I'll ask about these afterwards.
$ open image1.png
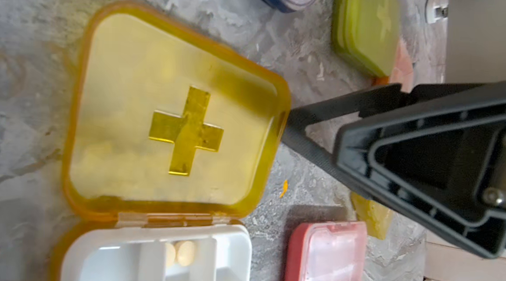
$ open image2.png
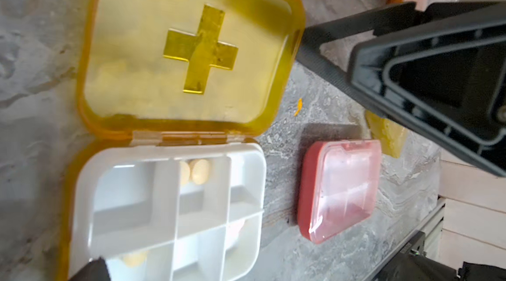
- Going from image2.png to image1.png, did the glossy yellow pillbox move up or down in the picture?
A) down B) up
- A) down
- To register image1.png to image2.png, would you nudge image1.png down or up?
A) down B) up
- B) up
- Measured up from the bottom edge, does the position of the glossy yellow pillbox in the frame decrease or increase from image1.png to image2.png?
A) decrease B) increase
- B) increase
